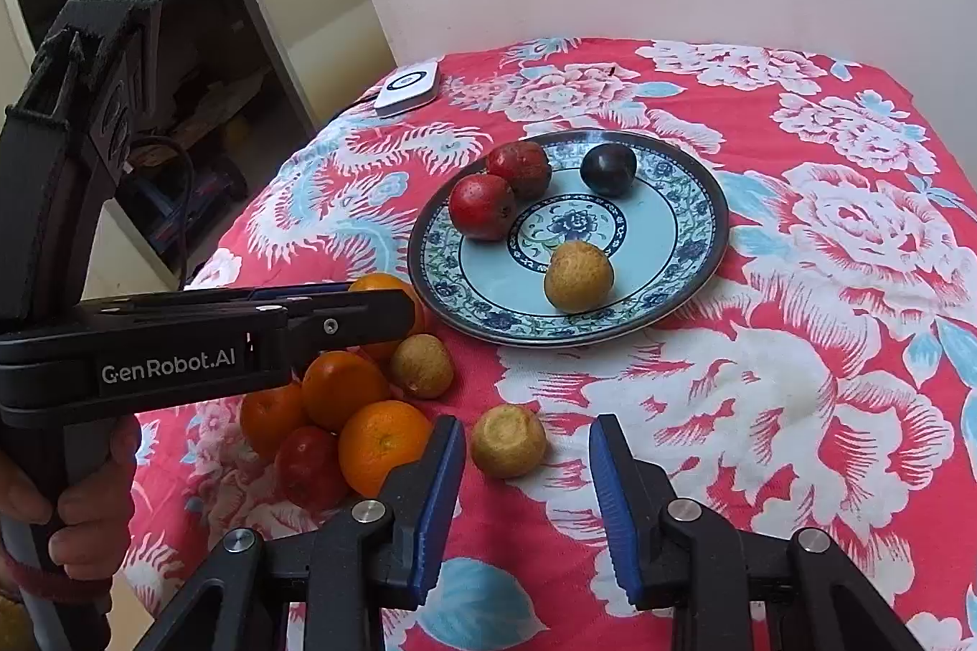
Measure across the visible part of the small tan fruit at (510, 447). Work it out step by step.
Actual size ~ 2.4 cm
Opposite edges: (495, 406), (521, 477)
Apparent size = sqrt((521 - 495)**2 + (477 - 406)**2) = 76 px
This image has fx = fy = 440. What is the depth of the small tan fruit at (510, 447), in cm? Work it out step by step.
Distance = focal length * actual size / apparent size = 440 * 2.4 / 76 = 13.9 cm
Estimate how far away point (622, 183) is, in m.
0.201
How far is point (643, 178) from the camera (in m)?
0.217
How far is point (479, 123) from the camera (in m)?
0.308
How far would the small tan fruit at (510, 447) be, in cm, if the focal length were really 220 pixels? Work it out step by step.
Distance = focal length * actual size / apparent size = 220 * 2.4 / 76 = 6.9 cm
